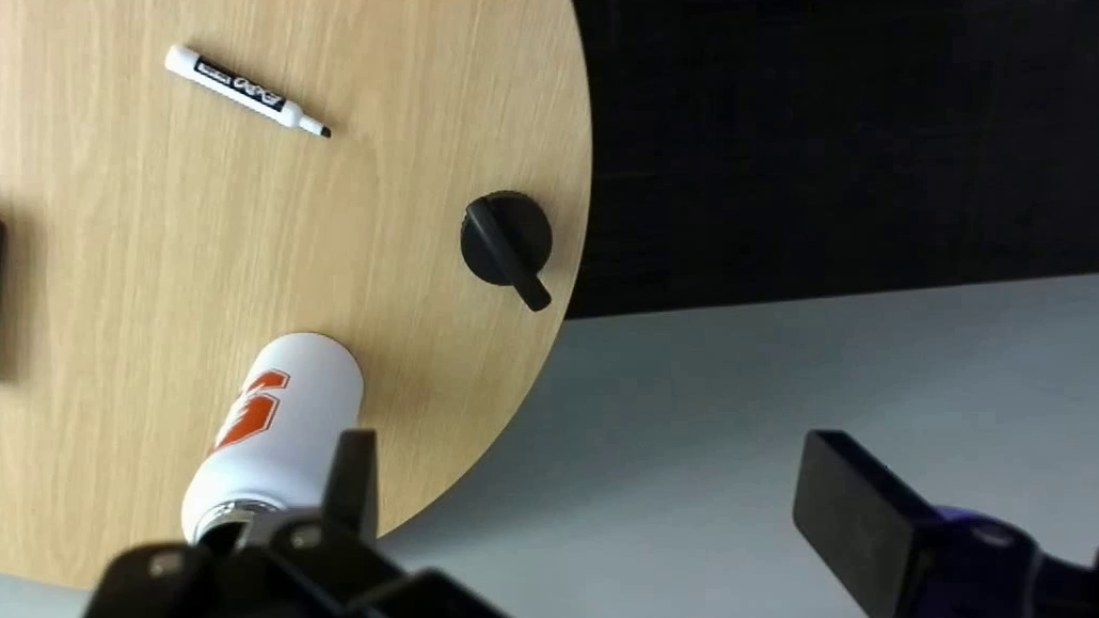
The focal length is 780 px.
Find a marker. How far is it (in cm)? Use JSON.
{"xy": [241, 88], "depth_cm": 54.7}
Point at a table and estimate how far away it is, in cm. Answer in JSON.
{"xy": [102, 145], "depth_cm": 57.0}
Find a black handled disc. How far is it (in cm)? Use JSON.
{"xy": [506, 241], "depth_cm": 55.0}
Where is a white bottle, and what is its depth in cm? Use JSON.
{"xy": [305, 401], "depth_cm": 53.9}
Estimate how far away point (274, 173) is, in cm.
58.1
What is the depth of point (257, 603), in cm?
11.1
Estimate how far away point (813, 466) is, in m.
0.155
